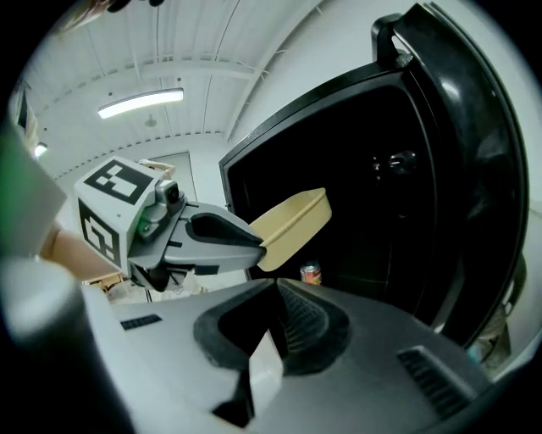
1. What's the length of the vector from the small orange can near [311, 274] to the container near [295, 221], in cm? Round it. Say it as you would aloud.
twenty-five centimetres
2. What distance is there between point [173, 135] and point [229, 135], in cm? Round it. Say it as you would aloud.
one hundred thirty-three centimetres
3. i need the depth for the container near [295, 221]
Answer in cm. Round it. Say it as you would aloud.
sixteen centimetres
